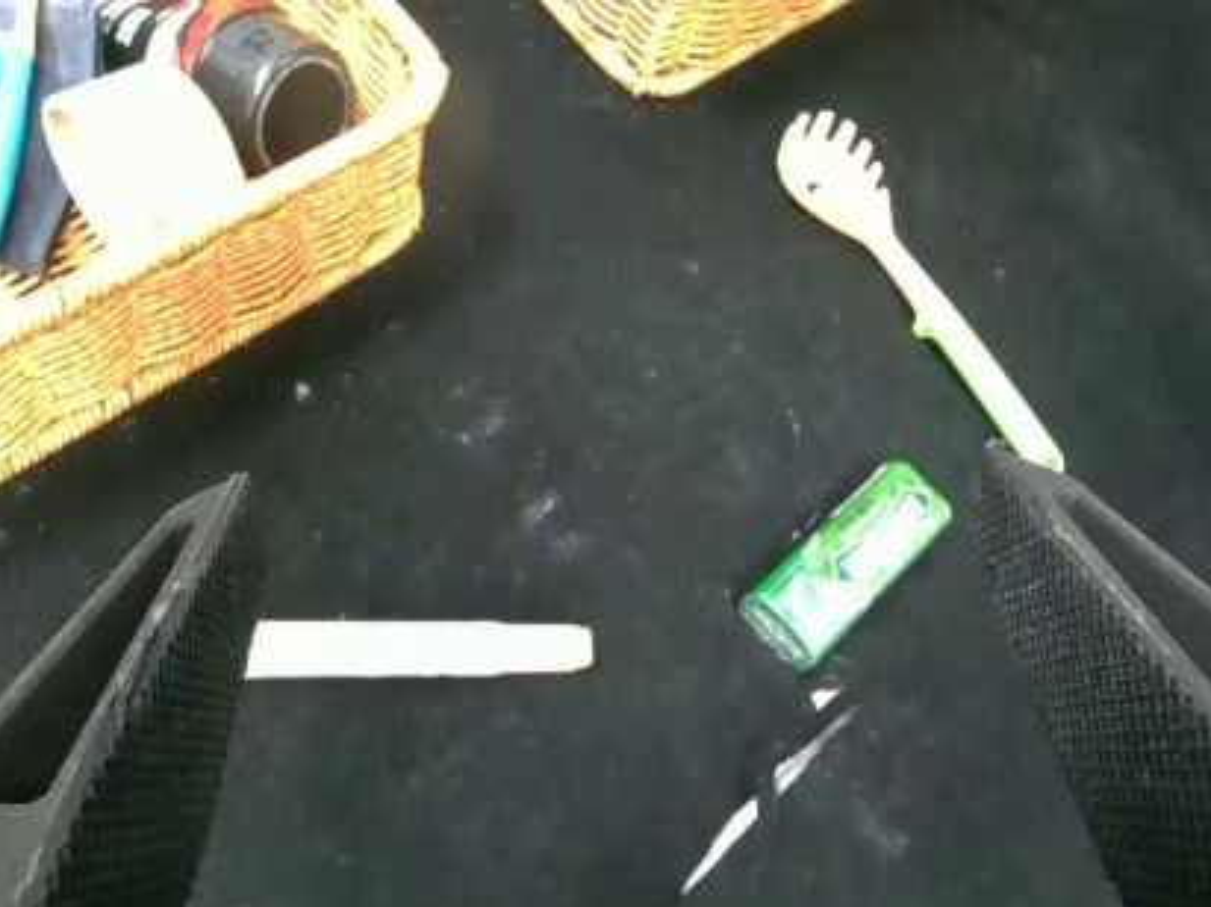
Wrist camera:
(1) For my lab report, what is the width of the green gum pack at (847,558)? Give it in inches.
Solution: 1.2
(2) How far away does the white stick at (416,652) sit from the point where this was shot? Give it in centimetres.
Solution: 28.6
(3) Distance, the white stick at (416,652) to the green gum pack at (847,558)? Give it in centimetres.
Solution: 14.6
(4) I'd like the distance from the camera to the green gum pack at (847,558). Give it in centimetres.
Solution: 31.8
